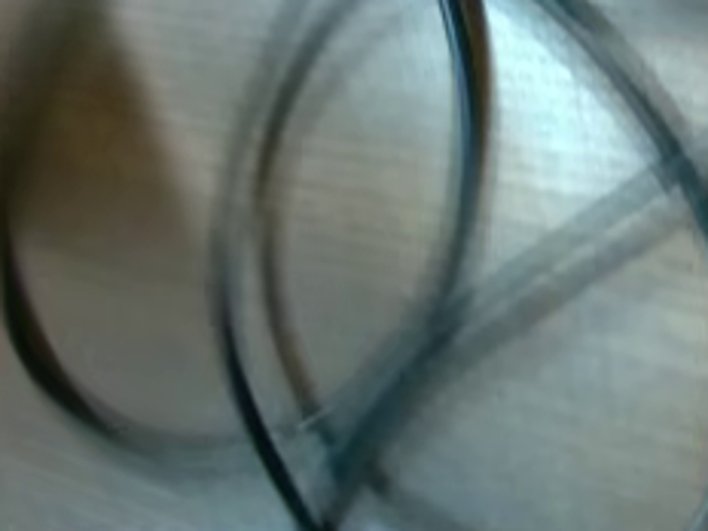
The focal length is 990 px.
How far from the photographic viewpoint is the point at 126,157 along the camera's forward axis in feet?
0.671

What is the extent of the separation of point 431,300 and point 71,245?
3.31 inches

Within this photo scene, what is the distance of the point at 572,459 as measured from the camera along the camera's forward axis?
0.148 metres

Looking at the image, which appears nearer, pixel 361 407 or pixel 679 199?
pixel 679 199

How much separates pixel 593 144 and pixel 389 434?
0.196 ft

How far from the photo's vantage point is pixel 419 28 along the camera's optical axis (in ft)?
0.538

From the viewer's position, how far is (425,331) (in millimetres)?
164

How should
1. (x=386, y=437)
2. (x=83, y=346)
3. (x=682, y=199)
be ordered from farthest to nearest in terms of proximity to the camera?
(x=83, y=346), (x=386, y=437), (x=682, y=199)

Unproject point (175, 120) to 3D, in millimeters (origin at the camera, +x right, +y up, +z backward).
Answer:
(-31, 27, -197)

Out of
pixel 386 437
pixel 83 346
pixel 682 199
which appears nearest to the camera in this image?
pixel 682 199

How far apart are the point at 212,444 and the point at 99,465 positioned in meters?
0.030

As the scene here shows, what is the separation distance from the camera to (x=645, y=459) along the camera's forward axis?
14.1 centimetres

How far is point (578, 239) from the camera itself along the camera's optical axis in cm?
14.7

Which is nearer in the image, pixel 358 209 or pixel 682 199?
pixel 682 199

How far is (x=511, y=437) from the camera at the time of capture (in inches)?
6.09

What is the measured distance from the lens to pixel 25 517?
0.223m

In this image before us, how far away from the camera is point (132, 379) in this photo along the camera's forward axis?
204 millimetres

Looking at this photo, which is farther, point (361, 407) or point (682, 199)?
point (361, 407)

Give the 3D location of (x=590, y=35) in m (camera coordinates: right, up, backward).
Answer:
(0.035, 0.035, -0.146)

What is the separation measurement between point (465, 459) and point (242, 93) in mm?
77

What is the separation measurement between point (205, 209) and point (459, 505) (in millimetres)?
73

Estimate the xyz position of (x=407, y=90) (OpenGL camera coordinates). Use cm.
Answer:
(0.9, 2.9, -16.6)
